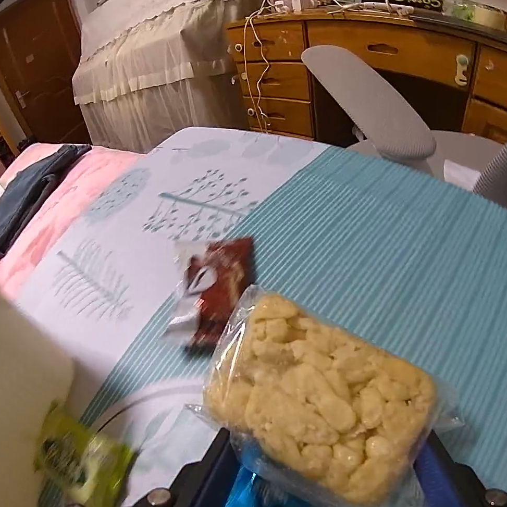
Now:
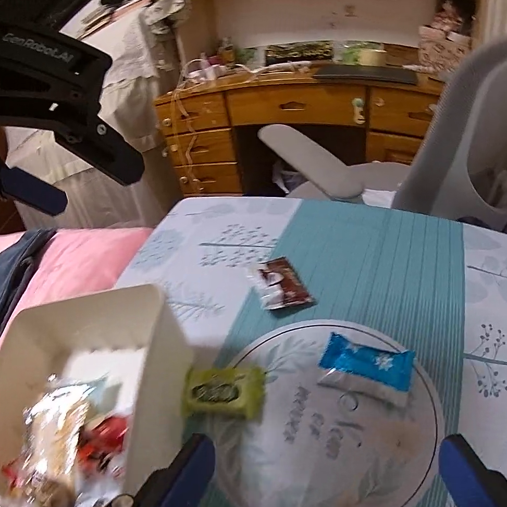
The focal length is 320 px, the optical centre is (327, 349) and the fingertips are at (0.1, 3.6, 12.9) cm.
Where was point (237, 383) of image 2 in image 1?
[86, 460]
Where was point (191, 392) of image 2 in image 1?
[43, 444]
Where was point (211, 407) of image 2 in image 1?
[58, 479]
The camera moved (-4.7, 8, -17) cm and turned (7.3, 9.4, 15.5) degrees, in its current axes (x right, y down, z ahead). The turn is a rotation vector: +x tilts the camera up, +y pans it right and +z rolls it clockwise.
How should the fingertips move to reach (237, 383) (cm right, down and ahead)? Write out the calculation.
Same point in image 1: (86, 460)
Lens distortion: too large to triangulate
Depth by eye ≈ 26.6 cm
Right of the camera ≈ -7.7 cm
Down from the camera ≈ 2.9 cm
Offset = (right, down, depth) - fingertips = (-7.7, 2.9, 26.6) - (0.1, 3.6, 12.9) = (-7.8, -0.7, 13.7) cm
Between the fingers? no
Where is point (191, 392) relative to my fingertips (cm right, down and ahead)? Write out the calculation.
Same point in image 1: (43, 444)
Lens distortion: too large to triangulate
Depth by eye ≈ 26.0 cm
Right of the camera ≈ -11.9 cm
Down from the camera ≈ 3.7 cm
Offset = (right, down, depth) - fingertips = (-11.9, 3.7, 26.0) - (0.1, 3.6, 12.9) = (-12.0, 0.1, 13.1) cm
Between the fingers? no
